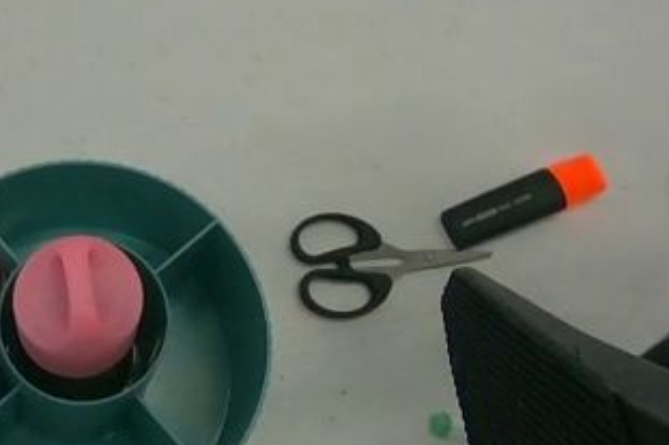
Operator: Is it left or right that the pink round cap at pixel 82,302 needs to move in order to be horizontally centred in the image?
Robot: Right.
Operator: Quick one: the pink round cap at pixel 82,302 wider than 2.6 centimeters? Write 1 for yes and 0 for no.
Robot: 1
